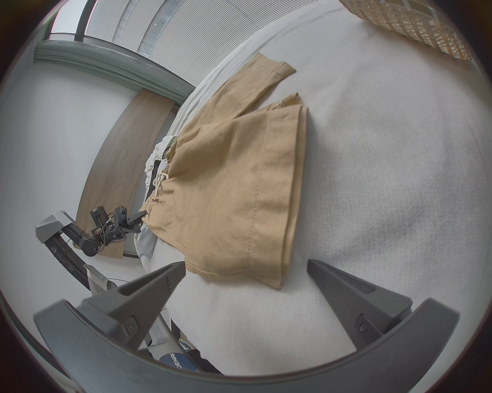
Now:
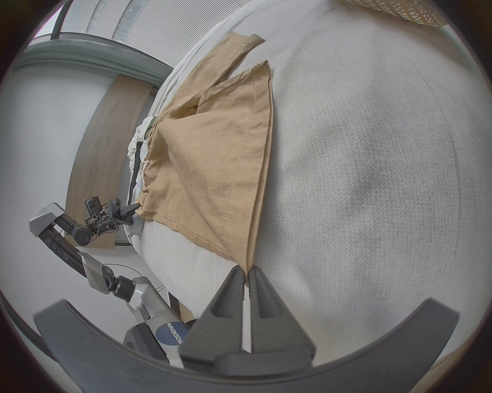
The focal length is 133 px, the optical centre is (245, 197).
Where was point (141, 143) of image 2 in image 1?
[158, 161]
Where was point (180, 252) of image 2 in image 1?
[193, 296]
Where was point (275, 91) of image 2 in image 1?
[321, 144]
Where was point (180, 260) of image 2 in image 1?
[192, 304]
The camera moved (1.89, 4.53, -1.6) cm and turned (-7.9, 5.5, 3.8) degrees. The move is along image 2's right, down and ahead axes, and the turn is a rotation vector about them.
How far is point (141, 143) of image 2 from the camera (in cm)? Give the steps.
Match in image 1: (158, 161)
Lens distortion: too large to triangulate
Estimated depth ≈ 48.8 cm
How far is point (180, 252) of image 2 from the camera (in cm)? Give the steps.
Match in image 1: (193, 296)
Lens distortion: too large to triangulate
Estimated depth ≈ 19.4 cm
